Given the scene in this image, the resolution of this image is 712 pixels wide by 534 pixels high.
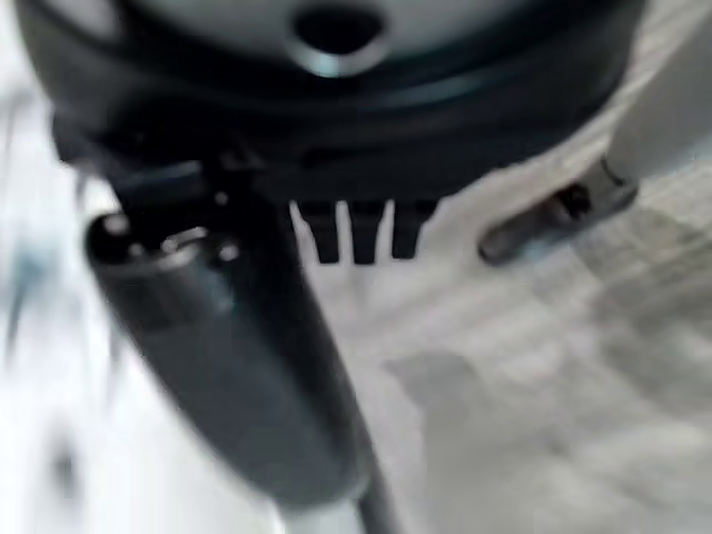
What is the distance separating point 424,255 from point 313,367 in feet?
1.588

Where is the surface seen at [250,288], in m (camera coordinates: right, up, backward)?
(-0.019, -0.002, -0.061)

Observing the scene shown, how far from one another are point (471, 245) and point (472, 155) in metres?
0.496

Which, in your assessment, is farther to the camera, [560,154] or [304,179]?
[560,154]

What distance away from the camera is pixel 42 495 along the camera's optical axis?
126 mm

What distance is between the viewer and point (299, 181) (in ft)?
0.203

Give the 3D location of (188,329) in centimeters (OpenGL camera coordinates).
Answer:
(-3.0, -0.9, -6.0)

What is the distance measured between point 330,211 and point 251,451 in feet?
0.212

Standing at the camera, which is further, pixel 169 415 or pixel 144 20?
pixel 169 415

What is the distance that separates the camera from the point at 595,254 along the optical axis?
1.529 ft

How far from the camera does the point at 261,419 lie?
0.253 ft

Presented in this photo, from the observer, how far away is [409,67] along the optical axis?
46mm

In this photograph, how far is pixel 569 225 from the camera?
0.452 m

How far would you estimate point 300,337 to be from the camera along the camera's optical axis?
74mm

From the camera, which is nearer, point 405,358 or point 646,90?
point 646,90

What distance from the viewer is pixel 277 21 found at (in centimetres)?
4.2

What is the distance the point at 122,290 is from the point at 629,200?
0.579 meters

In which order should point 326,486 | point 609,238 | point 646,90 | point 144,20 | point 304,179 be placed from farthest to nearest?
point 609,238 > point 646,90 > point 326,486 > point 304,179 > point 144,20

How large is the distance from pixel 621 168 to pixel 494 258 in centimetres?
17.6

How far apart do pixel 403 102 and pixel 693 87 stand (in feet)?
0.907

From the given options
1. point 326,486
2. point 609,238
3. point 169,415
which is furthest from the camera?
point 609,238

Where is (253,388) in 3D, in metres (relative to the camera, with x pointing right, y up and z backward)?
(-0.022, -0.024, -0.071)

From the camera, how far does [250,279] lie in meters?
0.061
